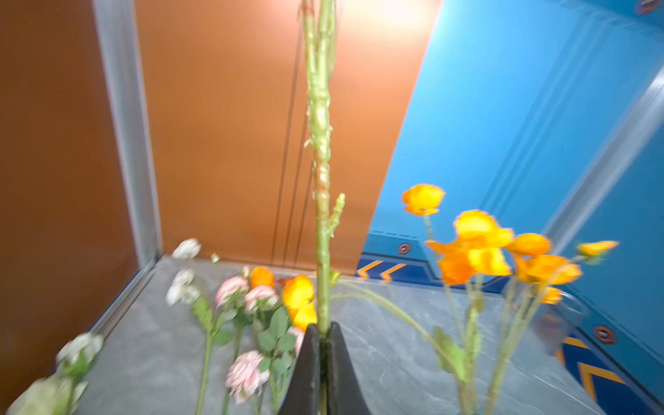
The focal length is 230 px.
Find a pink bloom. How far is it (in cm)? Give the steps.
Position in the image: (245, 379)
Opposite edges: (234, 362), (258, 389)
Size in the image = √((258 − 234)² + (389 − 362)²) = 36 px
Actual size ≈ 6.1 cm
Distance from the camera = focal length × actual size ÷ size in the image = 230 × 6.1 ÷ 36 = 39.0 cm
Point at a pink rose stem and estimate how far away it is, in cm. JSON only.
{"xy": [240, 327], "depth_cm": 52.8}
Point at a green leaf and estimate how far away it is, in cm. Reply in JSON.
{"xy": [266, 338], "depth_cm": 46.9}
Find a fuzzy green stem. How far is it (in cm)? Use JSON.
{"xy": [208, 334], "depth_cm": 49.6}
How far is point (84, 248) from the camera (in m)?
0.453
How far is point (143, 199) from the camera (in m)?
0.591
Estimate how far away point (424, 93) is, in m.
0.550
